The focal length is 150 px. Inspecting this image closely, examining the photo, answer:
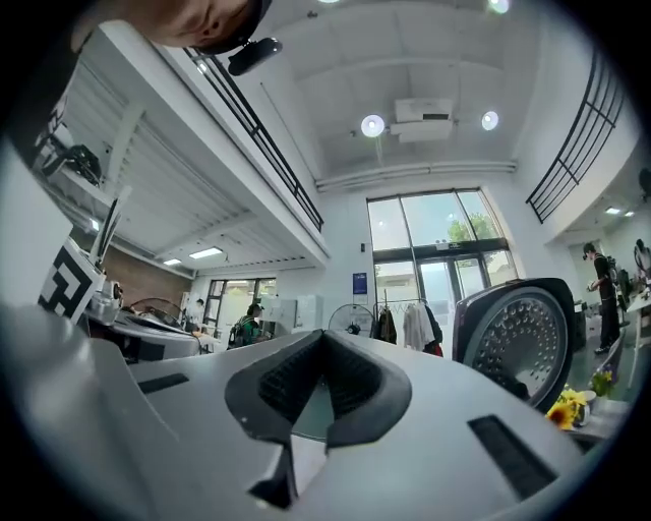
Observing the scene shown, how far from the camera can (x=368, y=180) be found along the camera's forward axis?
3.716 meters

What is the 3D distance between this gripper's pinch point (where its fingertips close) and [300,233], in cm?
239.4

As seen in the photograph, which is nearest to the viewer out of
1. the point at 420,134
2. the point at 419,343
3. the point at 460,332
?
the point at 460,332

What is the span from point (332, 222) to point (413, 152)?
3301 millimetres

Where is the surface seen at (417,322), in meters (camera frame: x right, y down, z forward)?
(1.553, 1.097, 2.255)

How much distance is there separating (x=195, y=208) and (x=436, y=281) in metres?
4.722

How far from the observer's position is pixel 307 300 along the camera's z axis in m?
2.959

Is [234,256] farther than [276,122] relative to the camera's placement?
Yes

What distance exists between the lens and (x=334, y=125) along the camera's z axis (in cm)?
332.3

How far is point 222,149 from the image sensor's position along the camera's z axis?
1.084m

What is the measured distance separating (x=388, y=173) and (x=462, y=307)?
170.66 inches

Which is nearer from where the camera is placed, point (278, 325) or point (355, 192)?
point (278, 325)

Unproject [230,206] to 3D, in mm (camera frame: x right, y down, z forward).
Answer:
(-1423, -765, 2026)

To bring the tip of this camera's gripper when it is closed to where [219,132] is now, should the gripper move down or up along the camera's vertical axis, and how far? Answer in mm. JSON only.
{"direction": "up", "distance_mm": 1219}

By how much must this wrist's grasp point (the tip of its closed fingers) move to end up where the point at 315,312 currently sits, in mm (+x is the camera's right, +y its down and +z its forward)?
(-177, 1010, 2717)

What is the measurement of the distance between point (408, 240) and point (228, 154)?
3.658m

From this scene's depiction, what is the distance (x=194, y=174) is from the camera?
1.415 metres

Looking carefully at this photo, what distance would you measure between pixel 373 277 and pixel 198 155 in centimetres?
327.9

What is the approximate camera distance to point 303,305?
9.659 feet

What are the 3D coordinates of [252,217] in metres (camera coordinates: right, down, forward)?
(-1.021, -0.560, 2.004)

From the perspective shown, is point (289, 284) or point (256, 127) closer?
point (256, 127)

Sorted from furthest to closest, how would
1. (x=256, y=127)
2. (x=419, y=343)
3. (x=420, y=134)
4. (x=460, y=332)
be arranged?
(x=420, y=134), (x=419, y=343), (x=256, y=127), (x=460, y=332)

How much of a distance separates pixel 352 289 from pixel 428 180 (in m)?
3.568

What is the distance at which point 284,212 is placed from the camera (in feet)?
6.630

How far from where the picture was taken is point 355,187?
4.169m

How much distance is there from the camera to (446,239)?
3.045 m

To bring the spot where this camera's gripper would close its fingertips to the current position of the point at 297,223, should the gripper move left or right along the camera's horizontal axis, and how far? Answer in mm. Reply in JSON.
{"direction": "left", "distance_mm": 431}
